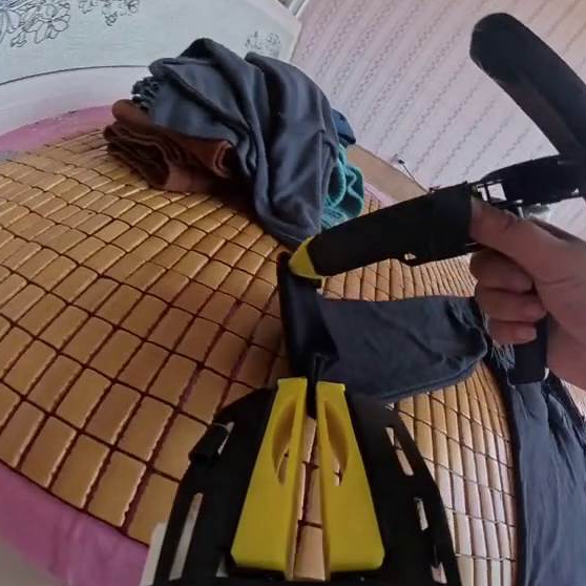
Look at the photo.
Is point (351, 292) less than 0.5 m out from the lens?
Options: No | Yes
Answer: Yes
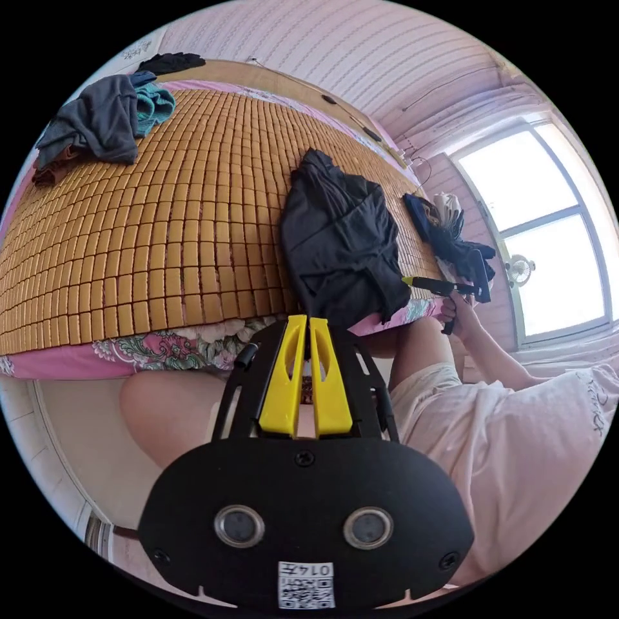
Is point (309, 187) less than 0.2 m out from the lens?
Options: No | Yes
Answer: No
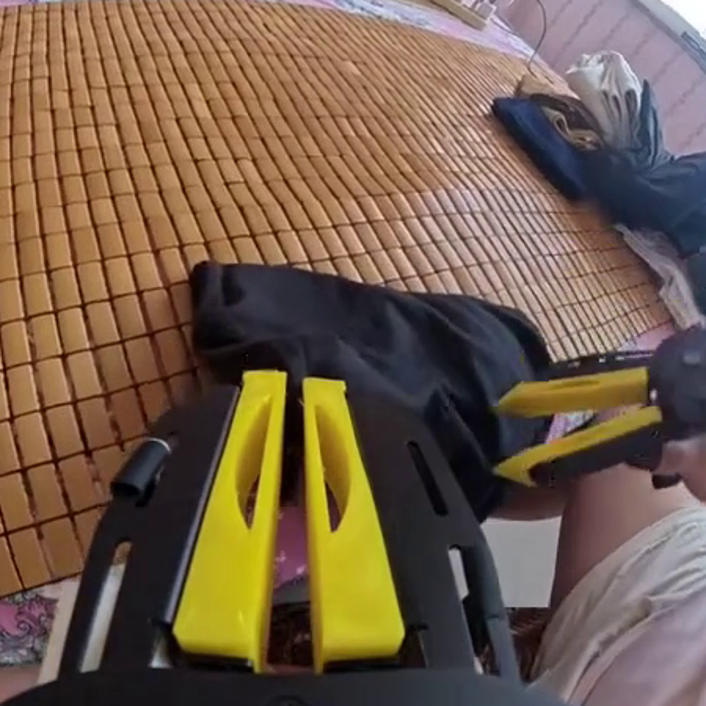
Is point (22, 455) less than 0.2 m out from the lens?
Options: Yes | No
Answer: No
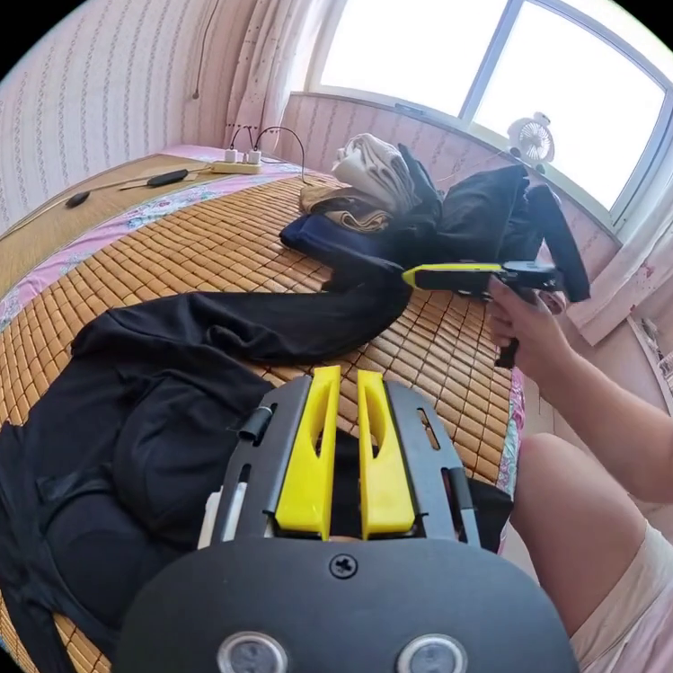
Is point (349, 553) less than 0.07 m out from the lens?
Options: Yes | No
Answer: Yes
